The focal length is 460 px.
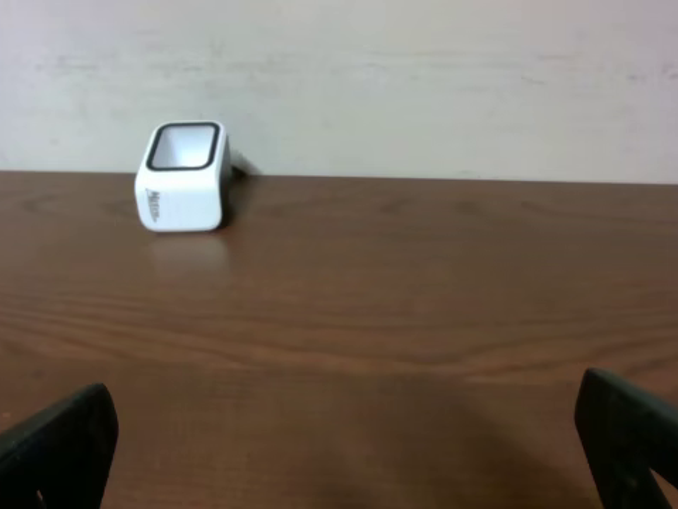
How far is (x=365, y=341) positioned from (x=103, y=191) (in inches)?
16.87

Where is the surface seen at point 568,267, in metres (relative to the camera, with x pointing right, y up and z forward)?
(0.212, -0.012, 0.423)

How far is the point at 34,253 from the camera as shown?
0.461 meters

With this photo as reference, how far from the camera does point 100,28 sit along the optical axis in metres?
0.542

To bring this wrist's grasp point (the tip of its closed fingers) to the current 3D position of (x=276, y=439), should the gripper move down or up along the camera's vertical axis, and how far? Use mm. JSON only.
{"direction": "down", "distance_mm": 77}

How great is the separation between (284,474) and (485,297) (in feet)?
0.723

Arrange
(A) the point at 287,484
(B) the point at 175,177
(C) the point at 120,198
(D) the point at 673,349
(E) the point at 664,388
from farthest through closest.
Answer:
(C) the point at 120,198 → (B) the point at 175,177 → (D) the point at 673,349 → (E) the point at 664,388 → (A) the point at 287,484

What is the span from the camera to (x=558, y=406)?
29.2 cm

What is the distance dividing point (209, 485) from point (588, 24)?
560mm

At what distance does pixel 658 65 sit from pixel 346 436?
0.527m

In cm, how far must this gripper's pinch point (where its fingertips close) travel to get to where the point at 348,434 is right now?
19.7

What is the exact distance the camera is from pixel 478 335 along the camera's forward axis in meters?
0.349

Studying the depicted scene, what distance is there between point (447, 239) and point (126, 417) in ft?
1.070

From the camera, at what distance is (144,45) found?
1.795ft

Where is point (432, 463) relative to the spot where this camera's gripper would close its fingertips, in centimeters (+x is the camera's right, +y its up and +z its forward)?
(5.4, -8.4, 16.6)

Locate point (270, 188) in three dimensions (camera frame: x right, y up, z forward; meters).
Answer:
(-0.087, 0.083, 0.582)

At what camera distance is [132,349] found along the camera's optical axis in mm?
342

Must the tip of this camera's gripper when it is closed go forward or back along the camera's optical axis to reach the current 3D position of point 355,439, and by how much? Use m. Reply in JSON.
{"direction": "forward", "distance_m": 0.181}

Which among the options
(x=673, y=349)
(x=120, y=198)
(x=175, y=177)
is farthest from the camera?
(x=120, y=198)

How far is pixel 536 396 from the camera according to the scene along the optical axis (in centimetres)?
29.9

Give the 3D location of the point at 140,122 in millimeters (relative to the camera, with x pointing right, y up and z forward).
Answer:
(-261, 174, 598)

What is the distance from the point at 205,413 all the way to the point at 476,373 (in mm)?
183

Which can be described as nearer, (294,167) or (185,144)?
(185,144)

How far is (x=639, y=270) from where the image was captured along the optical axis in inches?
16.43

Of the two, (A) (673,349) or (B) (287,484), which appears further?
(A) (673,349)

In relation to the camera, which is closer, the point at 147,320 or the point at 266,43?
the point at 147,320

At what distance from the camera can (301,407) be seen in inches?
11.64
